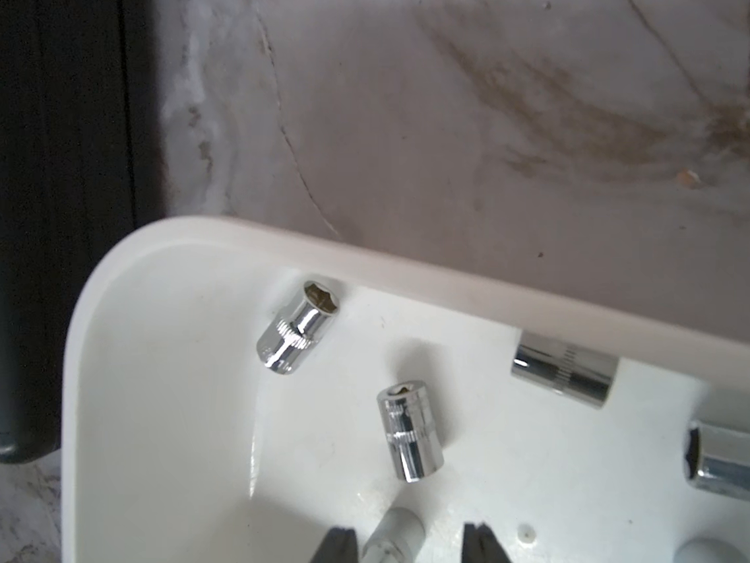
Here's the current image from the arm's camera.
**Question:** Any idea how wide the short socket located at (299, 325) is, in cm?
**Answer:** 1.6 cm.

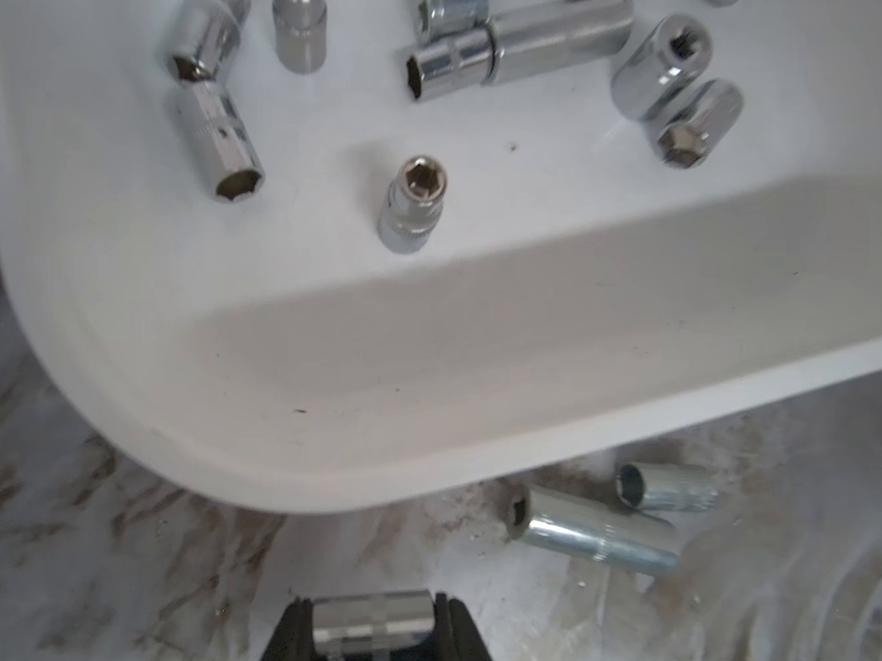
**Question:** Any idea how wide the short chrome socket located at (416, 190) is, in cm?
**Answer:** 1.5 cm.

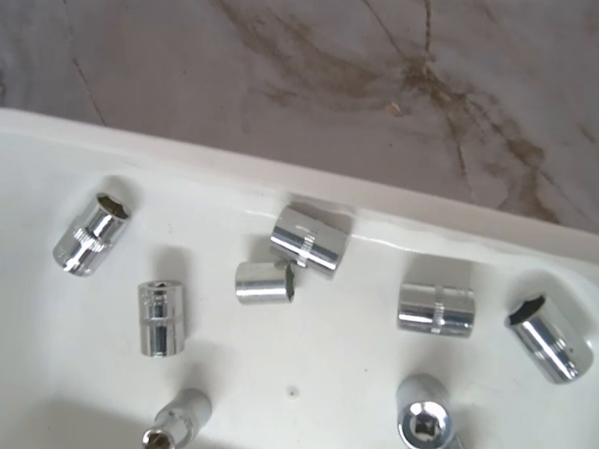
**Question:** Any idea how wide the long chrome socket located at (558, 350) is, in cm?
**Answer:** 1.6 cm.

